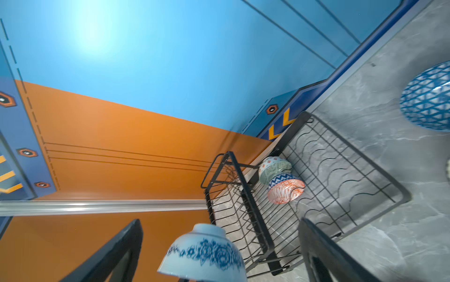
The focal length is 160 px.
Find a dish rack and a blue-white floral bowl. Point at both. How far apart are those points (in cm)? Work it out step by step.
Dish rack: at (352, 192), depth ≈ 39.0 cm
Blue-white floral bowl: at (202, 256), depth ≈ 17.6 cm
Gap in the image plane ≈ 34.8 cm
Depth gap = 39.0 − 17.6 = 21.4 cm
Straight-line distance = √(gap in the image plane² + depth gap²) = √(34.8² + 21.4²) = 40.9 cm
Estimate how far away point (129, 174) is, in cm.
66.2
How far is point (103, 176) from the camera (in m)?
0.640
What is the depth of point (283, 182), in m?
0.468
